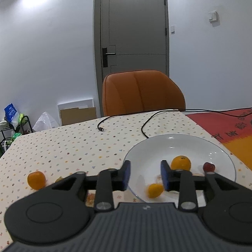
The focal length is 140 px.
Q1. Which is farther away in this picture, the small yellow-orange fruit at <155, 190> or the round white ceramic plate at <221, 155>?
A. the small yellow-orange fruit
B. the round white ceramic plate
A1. B

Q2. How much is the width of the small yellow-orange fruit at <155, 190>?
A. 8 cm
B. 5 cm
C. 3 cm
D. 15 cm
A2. C

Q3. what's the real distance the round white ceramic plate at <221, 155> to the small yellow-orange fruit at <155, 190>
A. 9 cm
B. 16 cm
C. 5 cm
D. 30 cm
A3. B

